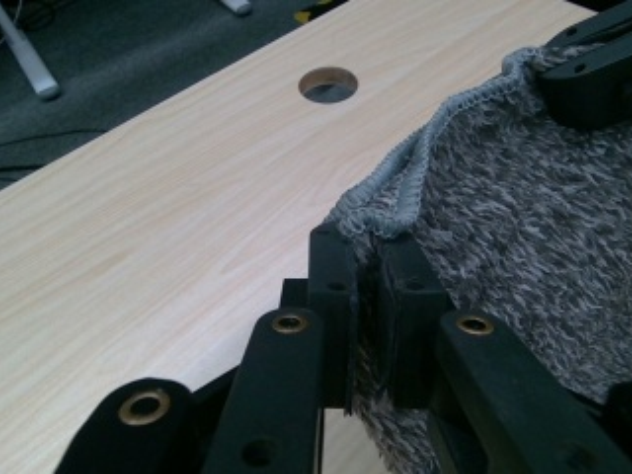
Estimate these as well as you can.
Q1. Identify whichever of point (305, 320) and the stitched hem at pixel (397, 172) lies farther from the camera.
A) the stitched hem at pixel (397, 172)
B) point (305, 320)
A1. A

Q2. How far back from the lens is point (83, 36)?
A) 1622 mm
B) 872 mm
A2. A

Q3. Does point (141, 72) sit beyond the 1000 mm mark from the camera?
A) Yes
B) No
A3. A

